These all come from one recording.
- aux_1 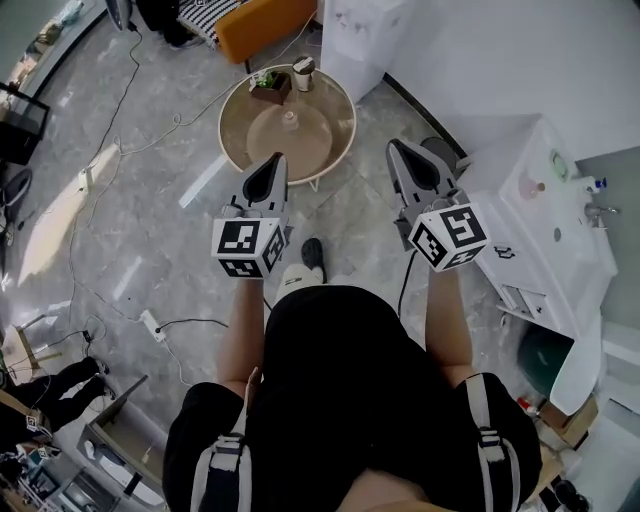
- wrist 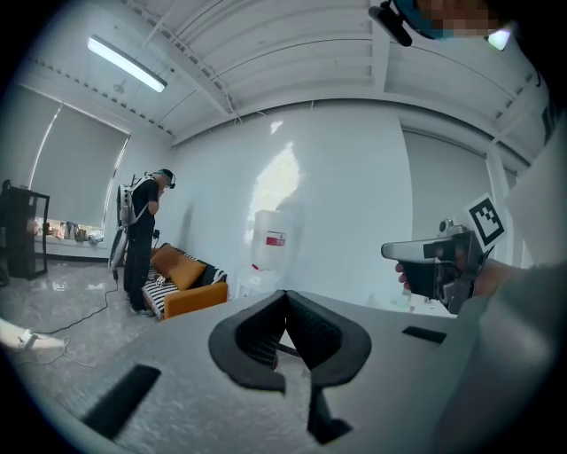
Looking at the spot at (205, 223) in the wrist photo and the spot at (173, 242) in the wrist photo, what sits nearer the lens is the spot at (205, 223) in the wrist photo.
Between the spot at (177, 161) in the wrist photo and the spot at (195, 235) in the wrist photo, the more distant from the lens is the spot at (177, 161) in the wrist photo.
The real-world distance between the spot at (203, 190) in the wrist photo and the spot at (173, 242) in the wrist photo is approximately 107 centimetres.
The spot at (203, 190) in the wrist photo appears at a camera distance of 171 centimetres.
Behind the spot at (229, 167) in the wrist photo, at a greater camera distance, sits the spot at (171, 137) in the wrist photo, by 58 centimetres.
